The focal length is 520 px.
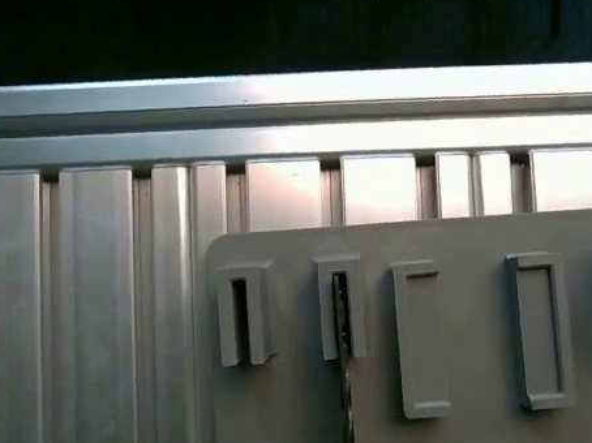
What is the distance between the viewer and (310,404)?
0.200 m

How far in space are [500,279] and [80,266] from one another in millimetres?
170

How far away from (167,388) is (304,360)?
57mm

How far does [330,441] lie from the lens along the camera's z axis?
198 millimetres

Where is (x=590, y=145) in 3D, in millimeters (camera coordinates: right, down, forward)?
(123, -32, 213)

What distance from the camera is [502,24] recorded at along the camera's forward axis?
1043mm

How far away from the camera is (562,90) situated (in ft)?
0.704

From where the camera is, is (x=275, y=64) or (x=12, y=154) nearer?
(x=12, y=154)

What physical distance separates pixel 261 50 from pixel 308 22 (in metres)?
0.109

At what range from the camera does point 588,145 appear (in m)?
0.213

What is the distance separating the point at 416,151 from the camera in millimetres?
215

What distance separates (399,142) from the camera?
0.215 metres

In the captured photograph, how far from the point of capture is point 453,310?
0.659ft

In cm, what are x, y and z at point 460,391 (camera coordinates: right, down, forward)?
(6.5, 6.7, 19.8)

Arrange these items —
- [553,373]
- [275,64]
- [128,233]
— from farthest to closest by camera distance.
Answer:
[275,64], [128,233], [553,373]

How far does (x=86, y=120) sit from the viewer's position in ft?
0.723

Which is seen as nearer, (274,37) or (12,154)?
(12,154)

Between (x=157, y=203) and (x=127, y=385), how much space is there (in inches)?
2.95

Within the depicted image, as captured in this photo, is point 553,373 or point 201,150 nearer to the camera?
point 553,373

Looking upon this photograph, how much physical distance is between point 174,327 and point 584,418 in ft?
0.555

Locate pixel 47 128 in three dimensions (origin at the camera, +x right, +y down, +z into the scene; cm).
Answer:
(-10.3, -3.8, 22.1)

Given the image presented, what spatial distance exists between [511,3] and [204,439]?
1100 mm

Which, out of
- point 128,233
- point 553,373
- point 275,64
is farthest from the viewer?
point 275,64
